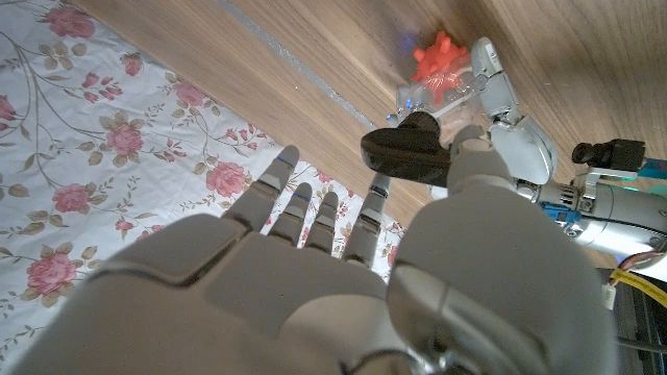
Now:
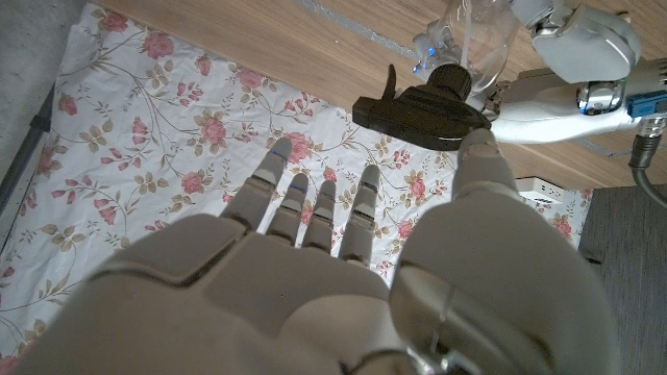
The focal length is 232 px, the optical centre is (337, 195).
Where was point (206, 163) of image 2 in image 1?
[103, 176]
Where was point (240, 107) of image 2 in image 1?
[169, 121]
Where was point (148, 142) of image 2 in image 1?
[11, 131]
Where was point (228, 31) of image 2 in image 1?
[175, 39]
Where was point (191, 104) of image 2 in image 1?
[100, 102]
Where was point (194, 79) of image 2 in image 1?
[113, 75]
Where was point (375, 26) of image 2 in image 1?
[336, 86]
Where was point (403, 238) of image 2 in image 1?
hidden
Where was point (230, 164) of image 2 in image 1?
[139, 183]
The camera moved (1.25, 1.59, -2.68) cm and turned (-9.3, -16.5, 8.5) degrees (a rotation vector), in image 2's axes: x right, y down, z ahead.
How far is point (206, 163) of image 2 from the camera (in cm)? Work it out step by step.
Match in image 1: (103, 176)
Lens distortion: small
Without the rotation = (103, 176) rotated by (9.3, 16.5, -8.5) degrees = (205, 169)
Disparity in y = 169 - 163 = 6 px, too small to triangulate
Depth: about 56.5 cm
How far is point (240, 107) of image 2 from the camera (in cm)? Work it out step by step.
Match in image 1: (169, 121)
Lens distortion: small, but non-square pixels can throw off triangulation
Depth: about 58.9 cm
